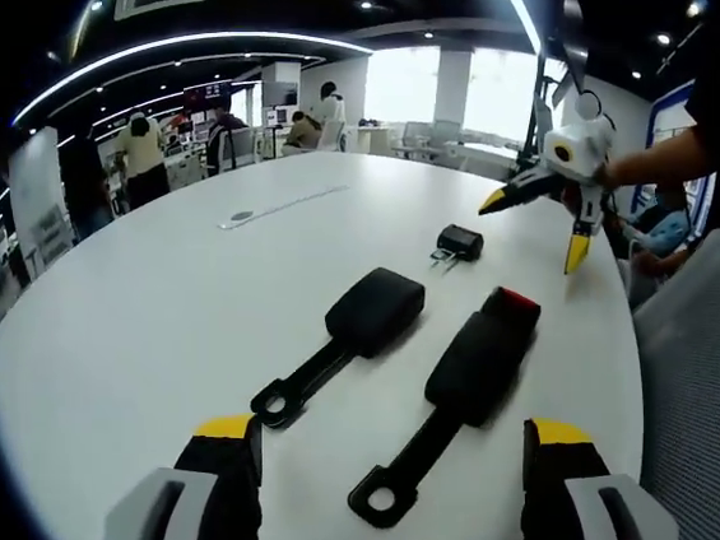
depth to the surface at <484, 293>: 10.3in
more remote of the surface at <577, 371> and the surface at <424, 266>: the surface at <424, 266>
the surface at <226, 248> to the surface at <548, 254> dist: 18.7in
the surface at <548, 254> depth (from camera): 13.4in
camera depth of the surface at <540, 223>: 17.7in
